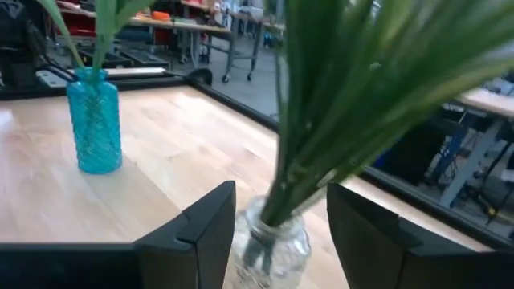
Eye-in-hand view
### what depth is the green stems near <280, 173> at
~132 mm

